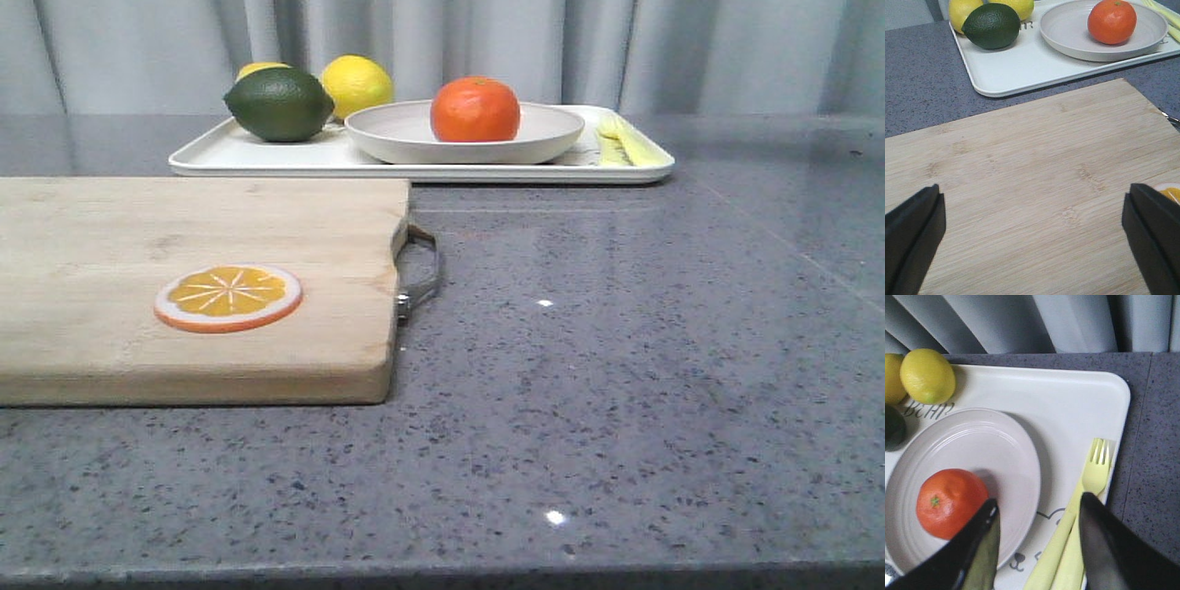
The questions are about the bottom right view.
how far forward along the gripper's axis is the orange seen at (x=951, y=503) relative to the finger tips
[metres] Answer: 0.135 metres
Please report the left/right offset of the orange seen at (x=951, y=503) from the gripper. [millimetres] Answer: Left: 80 millimetres
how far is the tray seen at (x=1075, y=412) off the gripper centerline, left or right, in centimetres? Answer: Right: 3.8 centimetres
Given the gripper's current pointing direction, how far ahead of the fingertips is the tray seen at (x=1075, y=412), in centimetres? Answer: 22.0 centimetres
